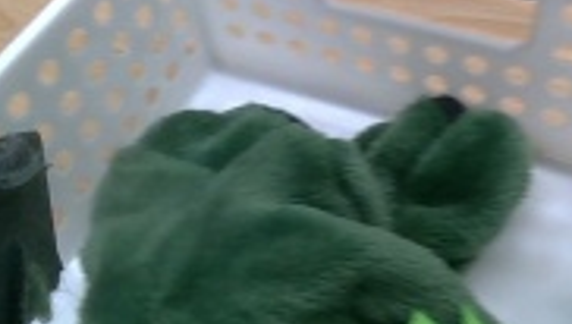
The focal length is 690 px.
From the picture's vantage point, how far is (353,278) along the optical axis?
0.572 feet

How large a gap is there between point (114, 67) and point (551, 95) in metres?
0.156

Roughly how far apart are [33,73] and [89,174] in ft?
0.160

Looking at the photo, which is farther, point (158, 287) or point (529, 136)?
point (529, 136)

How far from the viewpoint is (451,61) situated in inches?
9.48

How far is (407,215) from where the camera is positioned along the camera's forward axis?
0.219 meters

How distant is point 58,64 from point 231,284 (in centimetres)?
10.3

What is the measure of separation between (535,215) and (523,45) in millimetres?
62

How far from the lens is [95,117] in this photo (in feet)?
0.825

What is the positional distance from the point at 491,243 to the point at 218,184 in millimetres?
102

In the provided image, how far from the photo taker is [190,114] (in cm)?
23.1

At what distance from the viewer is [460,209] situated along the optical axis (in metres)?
0.216

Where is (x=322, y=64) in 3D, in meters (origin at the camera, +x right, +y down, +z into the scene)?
(0.015, -0.040, 0.275)

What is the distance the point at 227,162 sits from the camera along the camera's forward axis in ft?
0.692

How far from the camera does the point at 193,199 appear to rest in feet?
0.650

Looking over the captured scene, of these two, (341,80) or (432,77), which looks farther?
(341,80)

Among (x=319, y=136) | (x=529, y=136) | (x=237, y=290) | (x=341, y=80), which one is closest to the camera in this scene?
(x=237, y=290)

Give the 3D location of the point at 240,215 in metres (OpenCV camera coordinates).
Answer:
(-0.012, 0.014, 0.184)

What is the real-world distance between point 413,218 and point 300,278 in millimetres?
59

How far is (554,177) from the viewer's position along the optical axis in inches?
9.68

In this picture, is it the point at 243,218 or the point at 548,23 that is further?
the point at 548,23

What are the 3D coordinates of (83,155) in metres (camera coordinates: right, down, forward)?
(-0.072, -0.003, 0.250)

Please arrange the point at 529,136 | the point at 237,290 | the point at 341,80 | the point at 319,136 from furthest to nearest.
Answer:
the point at 341,80, the point at 529,136, the point at 319,136, the point at 237,290
